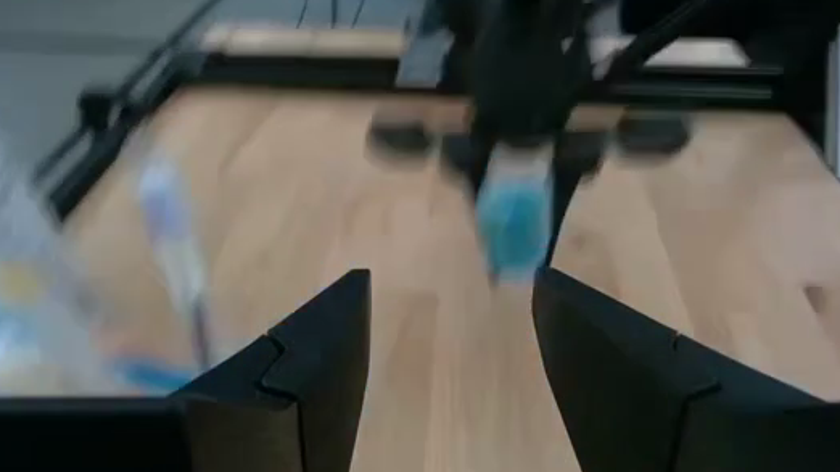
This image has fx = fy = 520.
The held tube has a width of 4.2cm.
Measured end to end, the held tube is approximately 7.6cm.
